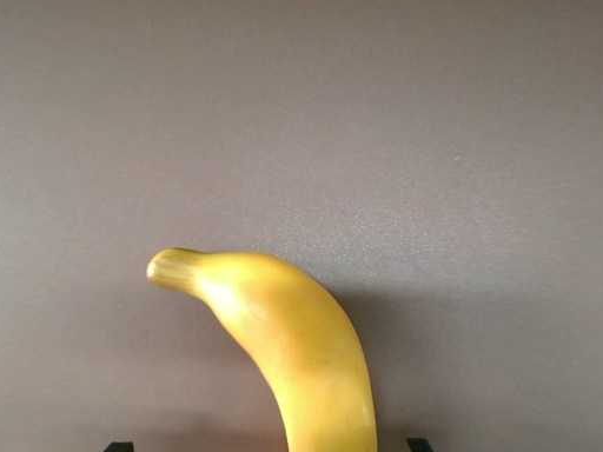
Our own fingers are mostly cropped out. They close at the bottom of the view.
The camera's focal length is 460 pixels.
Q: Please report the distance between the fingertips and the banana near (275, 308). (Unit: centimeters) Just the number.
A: 5.1
